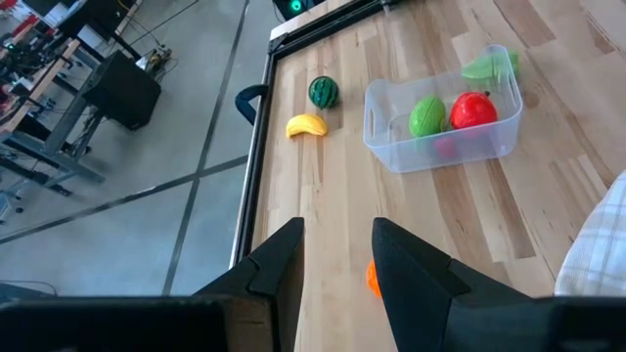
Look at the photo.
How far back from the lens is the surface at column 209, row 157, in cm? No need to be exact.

Around 237 cm.

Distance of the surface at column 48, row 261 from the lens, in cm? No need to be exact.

About 274 cm.

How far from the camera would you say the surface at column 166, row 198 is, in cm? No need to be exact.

I'd say 237 cm.

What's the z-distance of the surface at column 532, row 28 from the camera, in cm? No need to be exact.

51 cm.

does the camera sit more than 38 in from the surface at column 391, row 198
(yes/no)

no

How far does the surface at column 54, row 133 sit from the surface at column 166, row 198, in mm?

About 1383 mm, straight-line.

